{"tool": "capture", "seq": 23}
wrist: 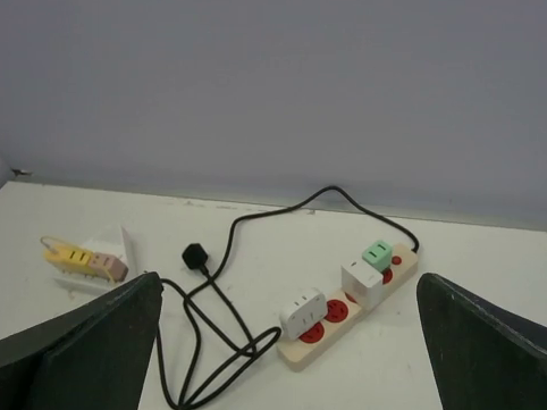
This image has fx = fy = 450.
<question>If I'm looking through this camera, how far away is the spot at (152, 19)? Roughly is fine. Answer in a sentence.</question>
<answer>The camera is separated from the spot at (152, 19) by 0.65 m.</answer>
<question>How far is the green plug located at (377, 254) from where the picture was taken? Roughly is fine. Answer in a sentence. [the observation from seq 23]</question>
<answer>The z-distance from the camera to the green plug located at (377, 254) is 0.60 m.</answer>
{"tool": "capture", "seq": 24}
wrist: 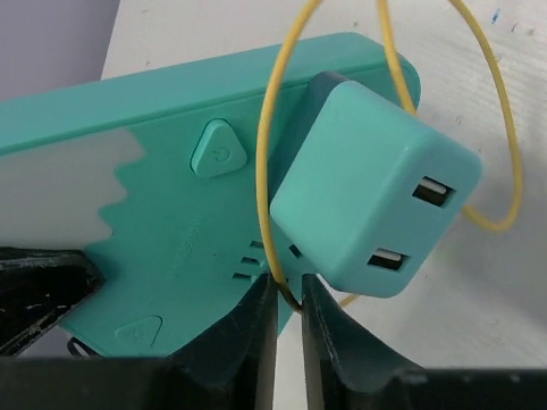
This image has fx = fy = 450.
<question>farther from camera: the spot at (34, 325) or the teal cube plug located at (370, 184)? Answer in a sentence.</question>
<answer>Given the spot at (34, 325) and the teal cube plug located at (370, 184), the farther one from the lens is the spot at (34, 325).</answer>
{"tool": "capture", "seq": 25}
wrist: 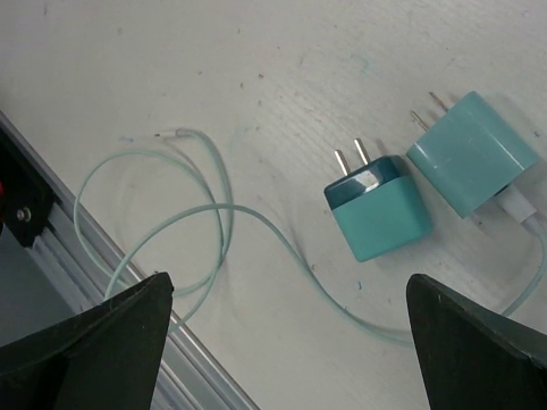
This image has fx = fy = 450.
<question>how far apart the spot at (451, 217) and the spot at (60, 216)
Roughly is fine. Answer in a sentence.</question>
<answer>The 3D distance between the spot at (451, 217) and the spot at (60, 216) comes to 0.34 m.</answer>
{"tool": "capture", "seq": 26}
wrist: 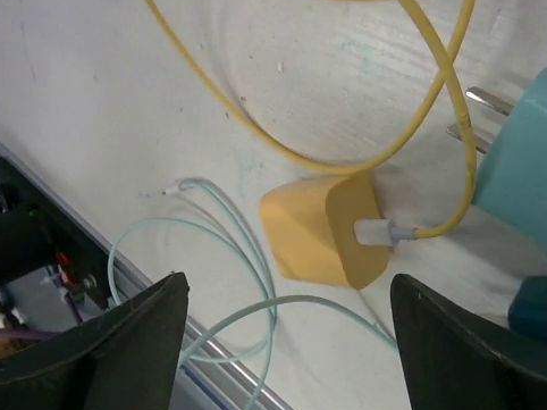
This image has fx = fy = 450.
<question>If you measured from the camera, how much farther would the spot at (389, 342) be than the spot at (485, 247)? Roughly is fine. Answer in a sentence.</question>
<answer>Taking the spot at (485, 247) as the reference, the spot at (389, 342) is farther away by 0.05 m.</answer>
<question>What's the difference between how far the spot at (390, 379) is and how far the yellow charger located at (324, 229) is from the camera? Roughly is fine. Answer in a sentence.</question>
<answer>Along the optical axis, the spot at (390, 379) is offset behind the yellow charger located at (324, 229) by 0.05 m.</answer>
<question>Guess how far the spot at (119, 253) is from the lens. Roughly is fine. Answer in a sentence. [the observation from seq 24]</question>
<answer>Measured from the camera, the spot at (119, 253) is 0.12 m away.</answer>
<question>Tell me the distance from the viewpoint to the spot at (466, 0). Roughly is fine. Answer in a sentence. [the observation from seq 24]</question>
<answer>The camera is separated from the spot at (466, 0) by 0.21 m.</answer>
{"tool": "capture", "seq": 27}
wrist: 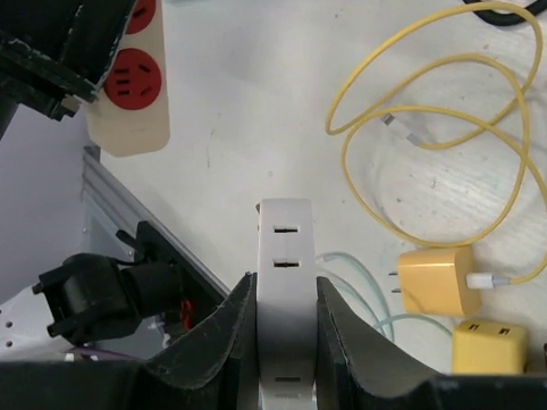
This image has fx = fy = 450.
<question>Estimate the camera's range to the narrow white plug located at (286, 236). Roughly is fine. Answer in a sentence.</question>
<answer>From where the picture was taken, the narrow white plug located at (286, 236) is about 0.14 m away.</answer>
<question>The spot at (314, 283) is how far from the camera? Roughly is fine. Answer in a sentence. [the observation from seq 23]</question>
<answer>The spot at (314, 283) is at a depth of 0.68 m.</answer>
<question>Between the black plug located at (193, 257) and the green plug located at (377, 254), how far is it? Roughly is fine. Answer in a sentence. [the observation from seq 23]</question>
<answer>The green plug located at (377, 254) and the black plug located at (193, 257) are 0.29 m apart.</answer>
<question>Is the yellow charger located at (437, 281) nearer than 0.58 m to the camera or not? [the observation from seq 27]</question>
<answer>yep</answer>
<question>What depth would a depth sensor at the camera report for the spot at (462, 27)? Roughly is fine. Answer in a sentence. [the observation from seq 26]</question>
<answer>Judging by eye, the spot at (462, 27) is 0.13 m from the camera.</answer>
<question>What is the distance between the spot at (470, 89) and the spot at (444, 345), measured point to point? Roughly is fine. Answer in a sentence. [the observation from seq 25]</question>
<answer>Going straight from the spot at (470, 89) to the spot at (444, 345) covers 0.15 m.</answer>
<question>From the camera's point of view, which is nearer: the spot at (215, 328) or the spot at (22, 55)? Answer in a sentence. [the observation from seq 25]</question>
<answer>Of the two, the spot at (215, 328) and the spot at (22, 55), the one nearest the camera is the spot at (215, 328).</answer>
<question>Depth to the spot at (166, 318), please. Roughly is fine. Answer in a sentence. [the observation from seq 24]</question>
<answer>The spot at (166, 318) sits 0.14 m from the camera.</answer>
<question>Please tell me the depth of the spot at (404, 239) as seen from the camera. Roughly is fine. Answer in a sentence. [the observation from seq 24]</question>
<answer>The spot at (404, 239) sits 0.09 m from the camera.</answer>
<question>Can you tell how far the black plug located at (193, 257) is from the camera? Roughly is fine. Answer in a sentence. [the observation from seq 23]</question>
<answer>The camera sees the black plug located at (193, 257) at a depth of 0.70 m.</answer>
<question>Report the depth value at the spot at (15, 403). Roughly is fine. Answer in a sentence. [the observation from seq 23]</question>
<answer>The spot at (15, 403) is at a depth of 0.07 m.</answer>
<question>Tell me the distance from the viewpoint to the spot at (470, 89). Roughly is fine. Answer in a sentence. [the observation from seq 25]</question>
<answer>Looking through the camera, the spot at (470, 89) is about 0.22 m away.</answer>
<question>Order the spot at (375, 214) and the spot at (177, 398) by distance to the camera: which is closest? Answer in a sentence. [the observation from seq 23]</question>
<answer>Of the two, the spot at (375, 214) and the spot at (177, 398), the one nearest the camera is the spot at (177, 398).</answer>
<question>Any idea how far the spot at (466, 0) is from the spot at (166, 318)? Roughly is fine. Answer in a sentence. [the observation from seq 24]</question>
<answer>The spot at (466, 0) and the spot at (166, 318) are 0.20 m apart.</answer>
